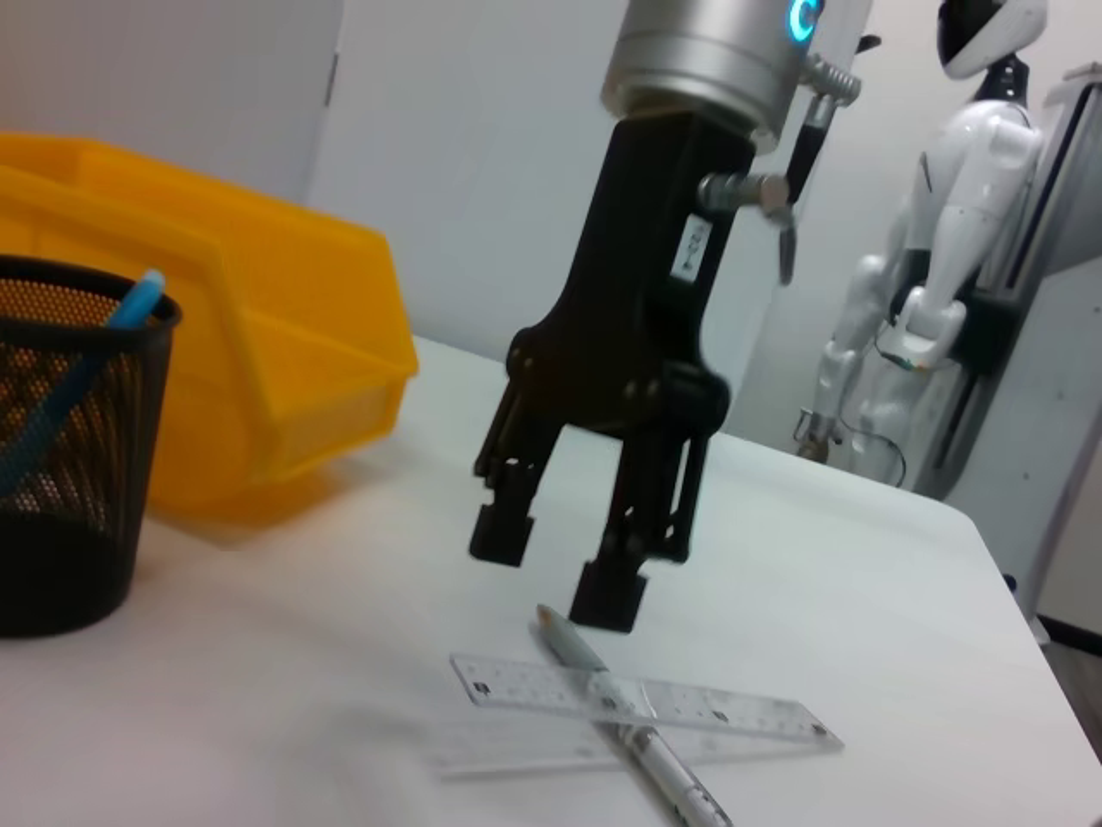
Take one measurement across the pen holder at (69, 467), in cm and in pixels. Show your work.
True size ≈ 12.3 cm
Edges: (90, 269), (90, 624)
Size in pixels = 624 − 269 = 355 px
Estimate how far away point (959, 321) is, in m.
1.765
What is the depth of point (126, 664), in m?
0.336
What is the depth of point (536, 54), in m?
0.847
